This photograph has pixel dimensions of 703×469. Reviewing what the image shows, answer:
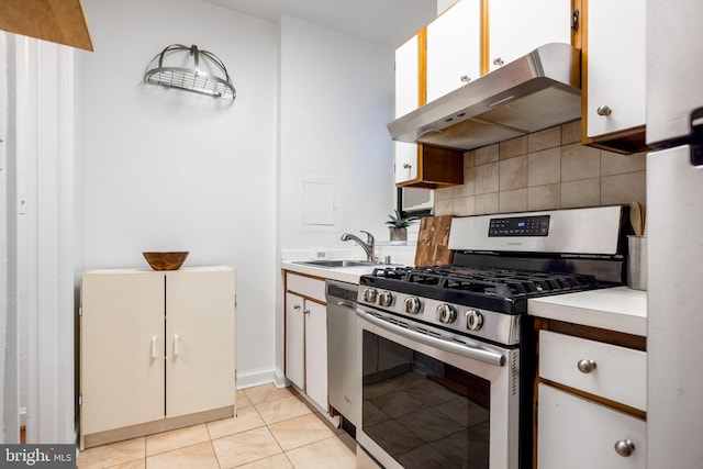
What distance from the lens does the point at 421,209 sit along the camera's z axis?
2869 mm

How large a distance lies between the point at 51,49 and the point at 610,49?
86.1 inches

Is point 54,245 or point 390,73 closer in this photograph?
point 54,245

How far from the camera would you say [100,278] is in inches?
71.4

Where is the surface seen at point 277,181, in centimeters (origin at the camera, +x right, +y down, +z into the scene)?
(-55, -39, 263)

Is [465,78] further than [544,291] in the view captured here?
Yes

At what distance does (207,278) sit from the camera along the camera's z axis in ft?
6.70

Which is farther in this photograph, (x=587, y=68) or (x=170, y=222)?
(x=170, y=222)

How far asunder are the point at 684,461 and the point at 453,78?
1.59 m

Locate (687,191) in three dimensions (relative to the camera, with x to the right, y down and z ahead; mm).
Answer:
(410, -52, 434)

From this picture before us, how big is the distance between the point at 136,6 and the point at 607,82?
262 cm

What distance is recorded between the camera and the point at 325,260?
2.58 meters

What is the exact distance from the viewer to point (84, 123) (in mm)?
2066

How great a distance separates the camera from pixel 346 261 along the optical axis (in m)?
2.63

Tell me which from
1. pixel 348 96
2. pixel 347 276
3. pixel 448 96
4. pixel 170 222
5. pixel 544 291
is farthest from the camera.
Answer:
pixel 348 96

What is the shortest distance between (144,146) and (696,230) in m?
2.60

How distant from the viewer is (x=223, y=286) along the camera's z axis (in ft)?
6.84

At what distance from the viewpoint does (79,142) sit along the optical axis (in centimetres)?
192

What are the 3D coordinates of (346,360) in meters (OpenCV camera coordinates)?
(-0.02, 0.60, 1.68)

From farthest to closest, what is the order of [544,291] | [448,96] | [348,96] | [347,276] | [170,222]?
1. [348,96]
2. [170,222]
3. [347,276]
4. [448,96]
5. [544,291]

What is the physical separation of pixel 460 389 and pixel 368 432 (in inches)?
23.6

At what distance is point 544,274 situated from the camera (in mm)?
1374

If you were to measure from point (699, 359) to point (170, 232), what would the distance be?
2.49 meters
